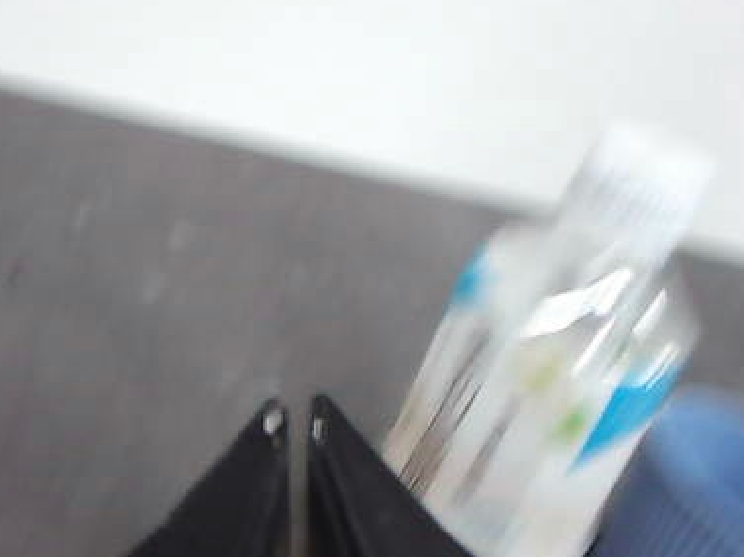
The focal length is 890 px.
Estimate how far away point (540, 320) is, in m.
0.224
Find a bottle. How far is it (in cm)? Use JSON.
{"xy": [562, 346], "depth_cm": 22.1}
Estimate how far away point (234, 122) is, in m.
0.760
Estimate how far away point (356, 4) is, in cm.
72.4
